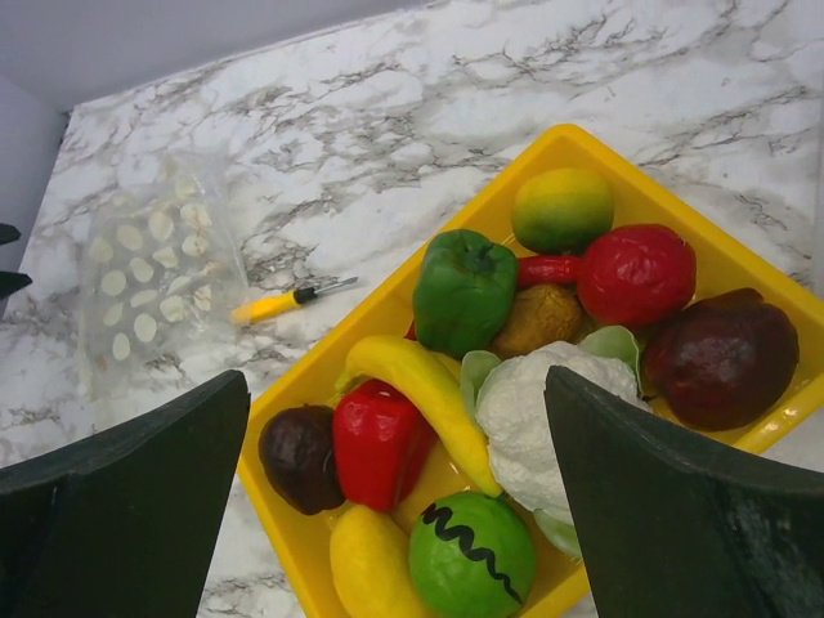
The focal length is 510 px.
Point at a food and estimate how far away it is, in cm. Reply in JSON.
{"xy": [461, 291], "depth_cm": 33.1}
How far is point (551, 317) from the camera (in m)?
0.35
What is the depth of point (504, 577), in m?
0.29
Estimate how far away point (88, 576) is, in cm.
7.5
